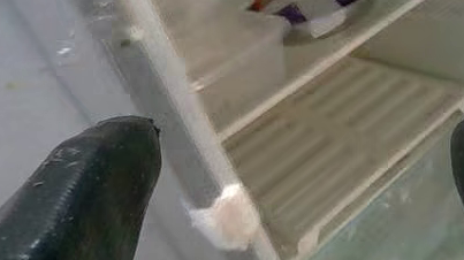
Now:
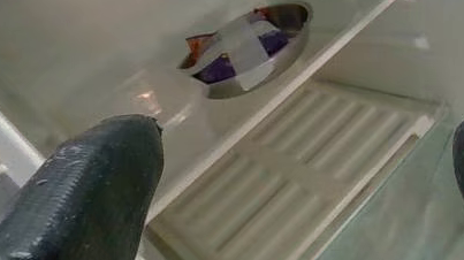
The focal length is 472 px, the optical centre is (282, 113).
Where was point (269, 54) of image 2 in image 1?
[342, 5]
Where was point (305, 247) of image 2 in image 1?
[347, 202]
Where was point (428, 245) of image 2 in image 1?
[454, 225]
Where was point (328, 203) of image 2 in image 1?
[371, 164]
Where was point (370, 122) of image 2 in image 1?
[414, 96]
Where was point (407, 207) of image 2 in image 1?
[441, 182]
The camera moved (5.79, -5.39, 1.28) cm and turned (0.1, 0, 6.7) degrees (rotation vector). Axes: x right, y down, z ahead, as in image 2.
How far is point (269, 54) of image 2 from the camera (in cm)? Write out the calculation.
Same point in image 1: (342, 5)
Lens distortion: small
Corrected for the turn = (342, 5) rotated by (-0.1, 0, -6.7) degrees = (329, 0)
Shift in x = 329 - 269 = 60 px
Pixels from centre = 329 - 282 = 47 px
Depth = (focal length × move right - pixels from centre × move ahead) / shift = (472 × 5.79 - 47 × 1.28) / 60 = (2732.88 - 60.16) / 60 = 2672.72 / 60 = 44.5 cm
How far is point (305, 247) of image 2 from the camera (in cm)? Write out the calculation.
Same point in image 1: (347, 202)
Lens distortion: small
Corrected for the turn = (347, 202) rotated by (-0.1, 0, -6.7) degrees = (357, 195)
Shift in x = 357 - 305 = 52 px
Pixels from centre = 357 - 282 = 75 px
Depth = (focal length × move right - pixels from centre × move ahead) / shift = (472 × 5.79 - 75 × 1.28) / 52 = (2732.88 - 96) / 52 = 2636.88 / 52 = 50.7 cm
